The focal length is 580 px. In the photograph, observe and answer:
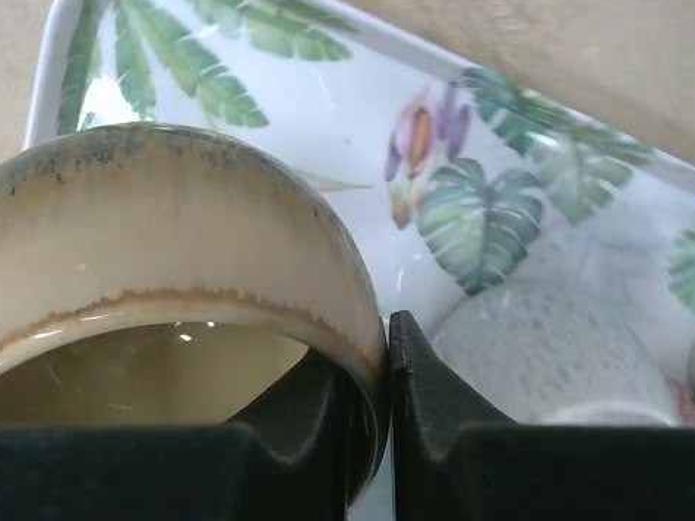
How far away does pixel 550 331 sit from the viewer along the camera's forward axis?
0.206 metres

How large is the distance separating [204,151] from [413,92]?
0.133 meters

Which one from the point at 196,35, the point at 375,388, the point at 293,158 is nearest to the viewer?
the point at 375,388

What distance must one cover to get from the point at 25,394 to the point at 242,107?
0.127 meters

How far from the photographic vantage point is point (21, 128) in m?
0.220

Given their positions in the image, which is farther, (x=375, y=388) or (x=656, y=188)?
(x=656, y=188)

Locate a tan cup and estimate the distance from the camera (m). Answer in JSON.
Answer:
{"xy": [119, 250], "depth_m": 0.088}

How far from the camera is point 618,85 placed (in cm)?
22.7

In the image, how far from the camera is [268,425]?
0.255 ft

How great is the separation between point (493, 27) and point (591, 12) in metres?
0.038

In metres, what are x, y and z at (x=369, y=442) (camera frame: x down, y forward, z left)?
(0.036, 0.113, -0.004)

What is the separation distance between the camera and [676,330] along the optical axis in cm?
28.6

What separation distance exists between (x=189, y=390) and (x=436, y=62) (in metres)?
0.136

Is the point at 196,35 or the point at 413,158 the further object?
the point at 413,158

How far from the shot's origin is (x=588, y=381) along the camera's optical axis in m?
0.189

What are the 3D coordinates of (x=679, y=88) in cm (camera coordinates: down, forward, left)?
(-7.1, 22.9, -13.8)

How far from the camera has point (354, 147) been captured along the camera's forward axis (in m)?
0.227

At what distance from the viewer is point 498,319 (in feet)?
0.720
